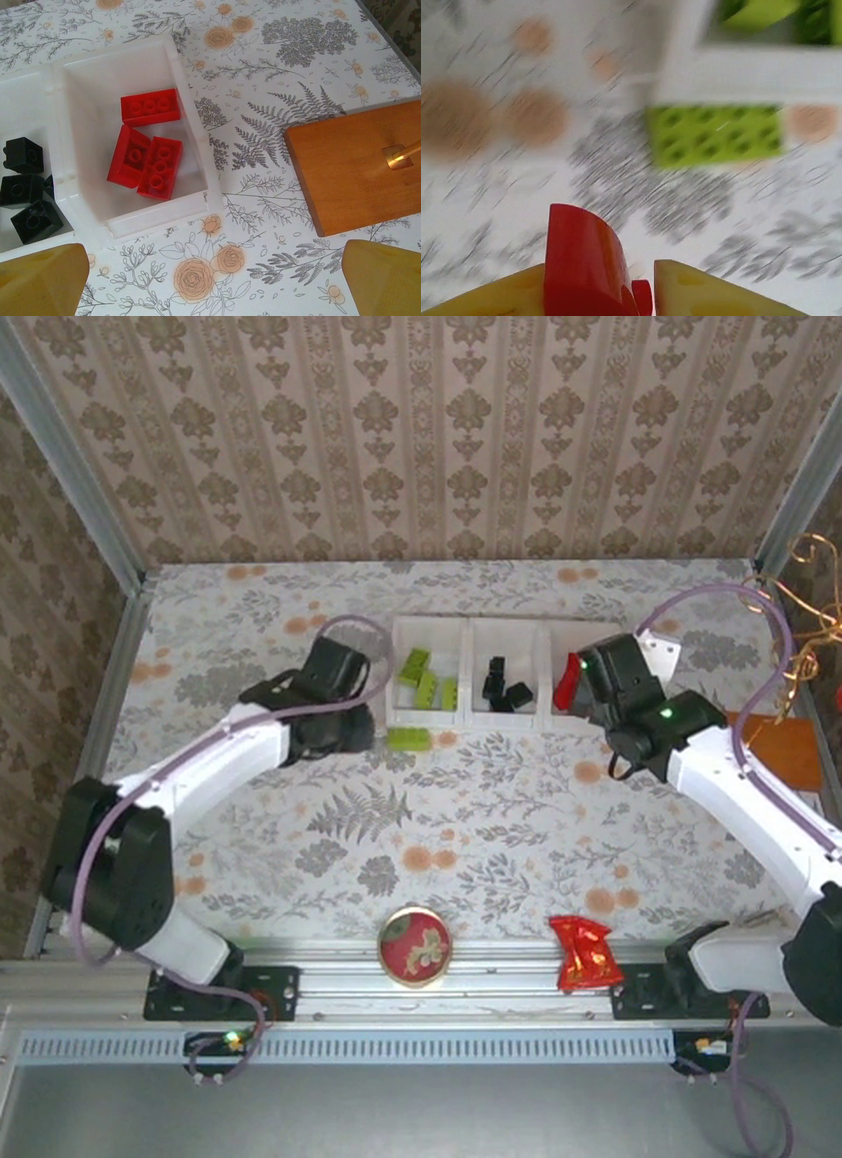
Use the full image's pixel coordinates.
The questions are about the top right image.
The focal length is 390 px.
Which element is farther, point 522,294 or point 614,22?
point 614,22

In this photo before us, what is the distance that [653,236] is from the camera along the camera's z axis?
7.80 inches

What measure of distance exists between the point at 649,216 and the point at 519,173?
68 mm

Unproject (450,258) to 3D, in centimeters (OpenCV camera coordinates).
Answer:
(-8.5, 4.7, 17.8)

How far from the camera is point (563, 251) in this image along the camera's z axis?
7.8 centimetres

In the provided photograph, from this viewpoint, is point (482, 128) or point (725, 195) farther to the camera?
point (725, 195)

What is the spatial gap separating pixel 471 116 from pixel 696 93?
0.345 feet

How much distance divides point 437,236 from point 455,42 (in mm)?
92

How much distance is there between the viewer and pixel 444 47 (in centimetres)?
17.5

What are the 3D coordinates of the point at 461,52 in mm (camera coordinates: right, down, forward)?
(-81, -50, 177)

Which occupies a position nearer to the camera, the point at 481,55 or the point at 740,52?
the point at 740,52

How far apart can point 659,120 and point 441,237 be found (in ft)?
0.379

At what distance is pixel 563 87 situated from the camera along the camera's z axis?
0.188 metres

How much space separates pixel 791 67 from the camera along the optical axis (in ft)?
0.547

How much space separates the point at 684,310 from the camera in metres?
0.070

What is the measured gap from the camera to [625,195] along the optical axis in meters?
0.195

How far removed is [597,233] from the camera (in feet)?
0.287

